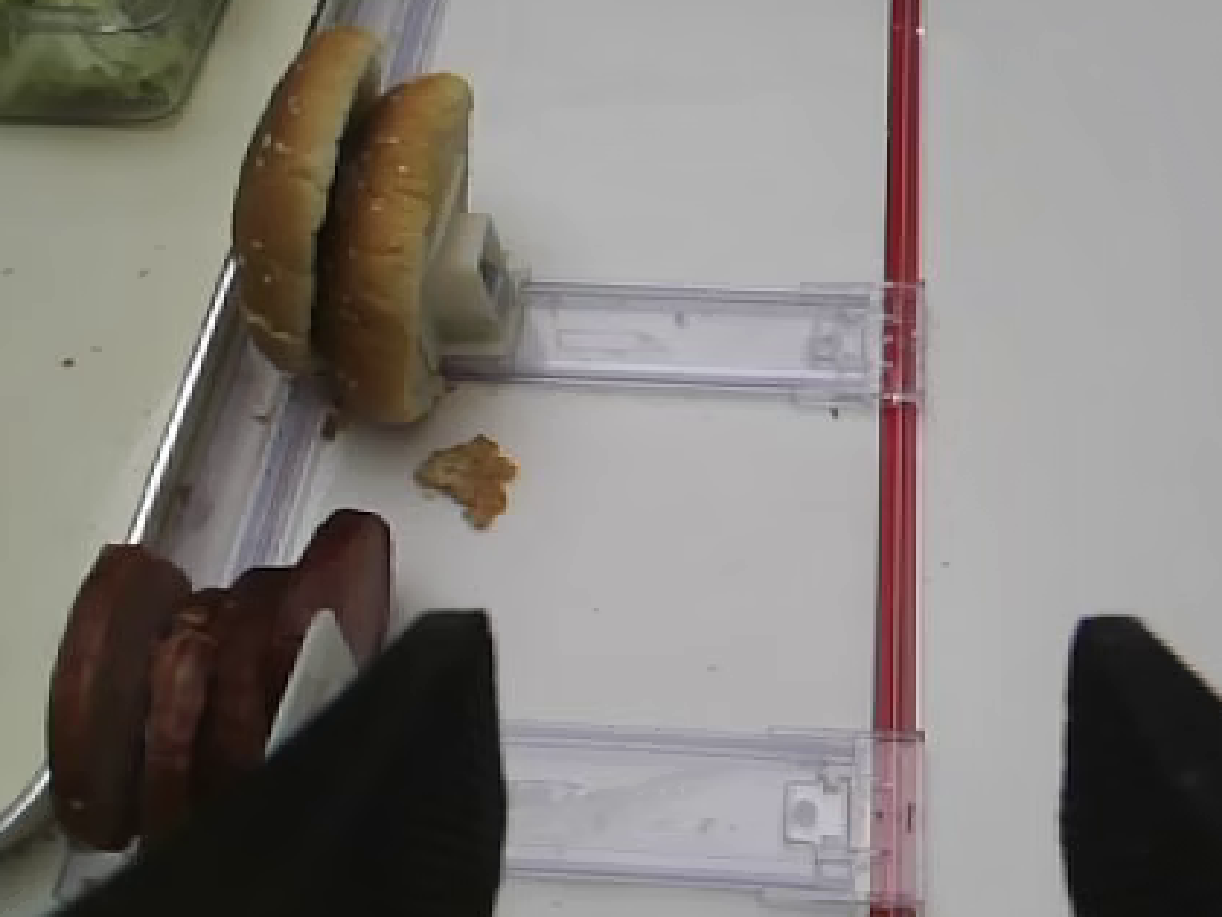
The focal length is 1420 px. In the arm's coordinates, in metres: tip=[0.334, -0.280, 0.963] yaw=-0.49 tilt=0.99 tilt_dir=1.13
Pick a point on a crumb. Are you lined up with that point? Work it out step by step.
Crumb: at (475, 470)
Spot straight below the gripper: below the image
Offset right in the image ≈ -0.093 m
Offset up in the image ≈ 0.145 m
Image right, in the arm's axes = (cos(yaw), sin(yaw)) = (cos(-0.49), sin(-0.49)) = (0.882, -0.471)
Image up, in the arm's axes = (-sin(yaw), cos(yaw)) = (0.471, 0.882)
Move = offset right × image right + offset up × image up = -0.093 × (0.882, -0.471) + 0.145 × (0.471, 0.882) = (-0.014, 0.172) m
Target = tip + move = (0.334, -0.280) + (-0.014, 0.172) = (0.320, -0.108) m
Distance to move = √((-0.014)² + 0.172²) = 0.173 m
Lined up (within 0.02 m)? 0.173 ≥ 0.02, so no
